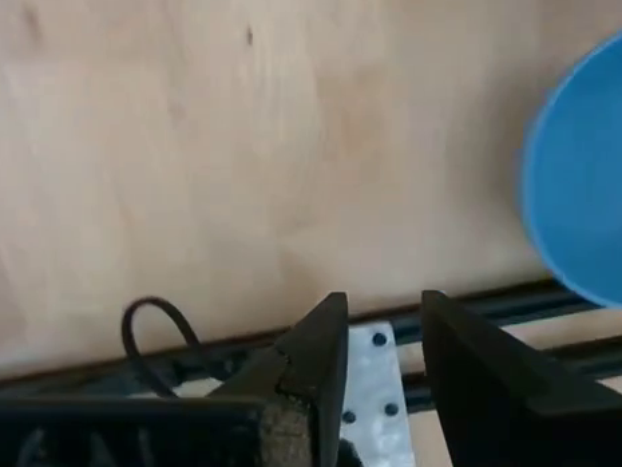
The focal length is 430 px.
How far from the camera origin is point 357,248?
28.7 cm

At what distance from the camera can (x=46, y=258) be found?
29.9 centimetres

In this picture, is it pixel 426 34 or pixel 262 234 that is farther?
pixel 262 234

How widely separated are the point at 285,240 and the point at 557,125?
18.6 centimetres

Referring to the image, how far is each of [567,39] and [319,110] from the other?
15.6 centimetres

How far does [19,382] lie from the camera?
0.32 metres

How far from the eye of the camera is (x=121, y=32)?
0.26m

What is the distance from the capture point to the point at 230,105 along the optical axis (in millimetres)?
269

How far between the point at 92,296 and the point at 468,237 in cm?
25.8

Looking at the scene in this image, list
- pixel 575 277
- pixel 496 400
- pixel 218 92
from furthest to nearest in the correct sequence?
pixel 218 92 > pixel 575 277 > pixel 496 400

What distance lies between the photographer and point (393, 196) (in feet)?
0.91

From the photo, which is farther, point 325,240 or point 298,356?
point 325,240

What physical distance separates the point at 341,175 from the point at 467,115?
8.7cm

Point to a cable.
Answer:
(129, 333)

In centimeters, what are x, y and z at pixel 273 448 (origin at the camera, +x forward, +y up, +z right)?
(3.9, -1.9, -0.3)

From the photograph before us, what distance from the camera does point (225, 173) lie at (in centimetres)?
27.9

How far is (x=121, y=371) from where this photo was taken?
0.30 metres

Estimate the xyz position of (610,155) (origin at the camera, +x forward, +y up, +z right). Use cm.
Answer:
(26.3, 5.0, 19.2)
